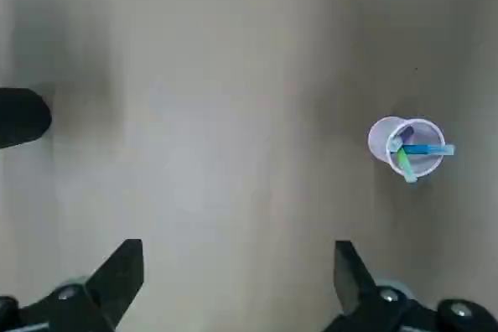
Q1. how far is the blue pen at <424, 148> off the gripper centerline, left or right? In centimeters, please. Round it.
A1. Looks like 26 cm to the right.

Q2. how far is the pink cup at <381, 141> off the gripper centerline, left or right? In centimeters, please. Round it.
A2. Looks like 20 cm to the right.

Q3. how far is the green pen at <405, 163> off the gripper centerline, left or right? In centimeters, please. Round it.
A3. Looks like 23 cm to the right.

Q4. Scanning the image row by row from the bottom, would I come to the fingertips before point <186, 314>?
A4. No.

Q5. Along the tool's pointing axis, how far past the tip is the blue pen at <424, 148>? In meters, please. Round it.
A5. Approx. 0.36 m.

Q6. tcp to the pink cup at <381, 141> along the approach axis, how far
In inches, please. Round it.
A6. Looks like 15 in.

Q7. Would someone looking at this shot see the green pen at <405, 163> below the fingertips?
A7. No.

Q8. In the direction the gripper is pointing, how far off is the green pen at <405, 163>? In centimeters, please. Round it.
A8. The green pen at <405, 163>: 35 cm.

